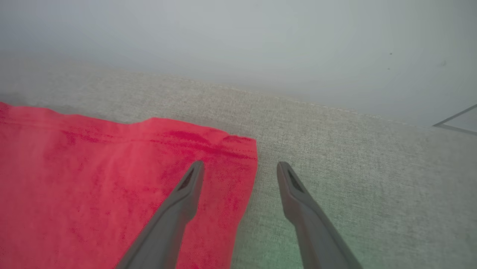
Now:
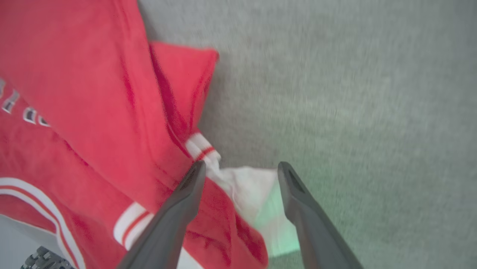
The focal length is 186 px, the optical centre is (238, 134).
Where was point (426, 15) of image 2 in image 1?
out of view
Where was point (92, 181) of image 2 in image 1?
out of view
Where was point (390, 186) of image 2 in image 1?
out of view
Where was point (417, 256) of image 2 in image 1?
out of view
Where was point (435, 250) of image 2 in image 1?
out of view
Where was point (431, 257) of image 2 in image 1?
out of view
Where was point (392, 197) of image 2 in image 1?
out of view
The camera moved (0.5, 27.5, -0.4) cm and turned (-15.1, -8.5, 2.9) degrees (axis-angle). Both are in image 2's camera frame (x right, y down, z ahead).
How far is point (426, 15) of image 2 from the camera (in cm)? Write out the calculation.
In image 1: out of view, so can't triangulate
Depth ≈ 10.6 cm
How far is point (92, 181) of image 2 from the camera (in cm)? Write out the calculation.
In image 1: out of view, so can't triangulate
Depth ≈ 12.5 cm
